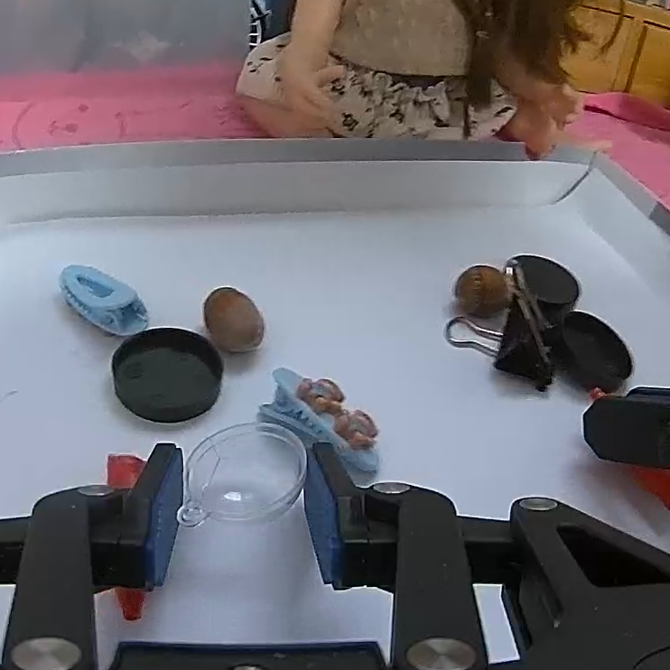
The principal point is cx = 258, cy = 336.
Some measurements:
How many cm is the black round lid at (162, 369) from the camera along each axis? The axes are x right, y forward, z up; give signed x, y, z.
[-2.6, 20.3, -2.2]
